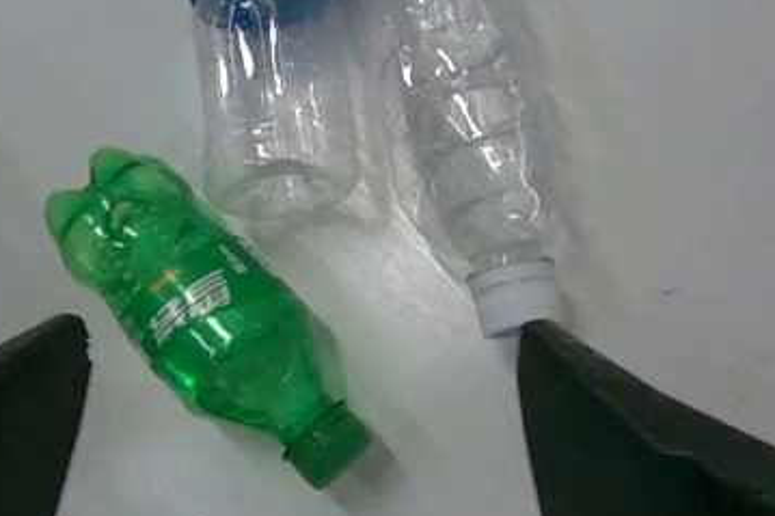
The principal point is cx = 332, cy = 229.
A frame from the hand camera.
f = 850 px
Tell me the x, y and z of the green plastic bottle as seen from the camera, in centimetres, with x right, y down, z forward.
Answer: (-4.2, 3.6, 31.2)
